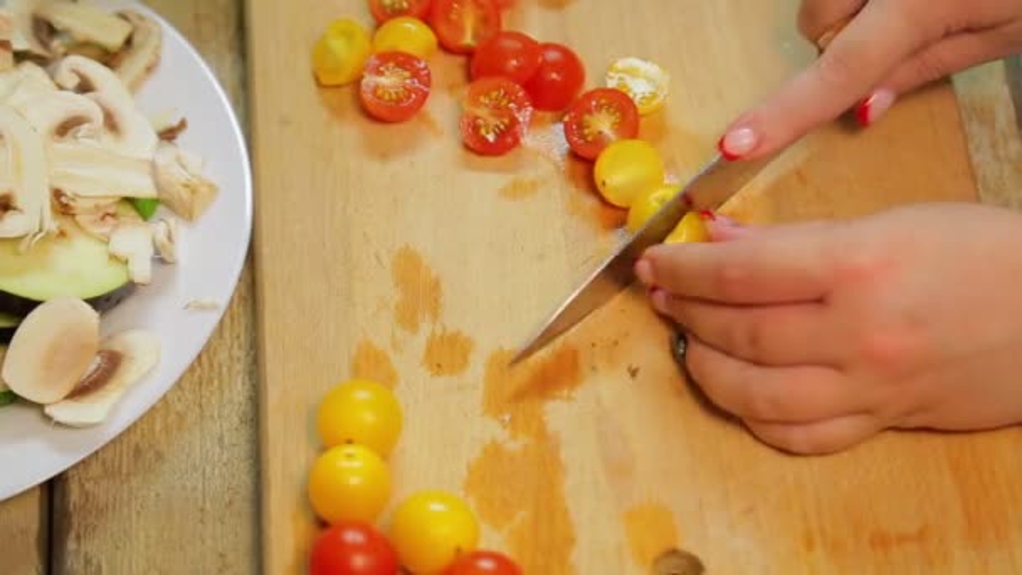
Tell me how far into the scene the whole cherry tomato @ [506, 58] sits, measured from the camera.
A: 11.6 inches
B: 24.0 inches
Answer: B
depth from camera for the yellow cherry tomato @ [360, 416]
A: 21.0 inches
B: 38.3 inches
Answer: A
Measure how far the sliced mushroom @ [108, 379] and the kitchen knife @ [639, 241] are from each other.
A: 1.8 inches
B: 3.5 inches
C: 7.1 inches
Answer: C
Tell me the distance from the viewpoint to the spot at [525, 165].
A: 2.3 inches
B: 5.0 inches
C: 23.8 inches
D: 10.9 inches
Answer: C
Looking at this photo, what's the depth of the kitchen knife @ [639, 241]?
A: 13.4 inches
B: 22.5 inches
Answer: B
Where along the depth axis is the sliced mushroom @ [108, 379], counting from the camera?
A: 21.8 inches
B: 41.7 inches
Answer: A
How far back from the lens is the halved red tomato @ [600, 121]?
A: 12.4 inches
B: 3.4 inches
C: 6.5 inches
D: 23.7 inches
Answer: D
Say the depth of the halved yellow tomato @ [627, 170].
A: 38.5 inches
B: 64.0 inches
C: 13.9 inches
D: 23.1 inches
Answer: D
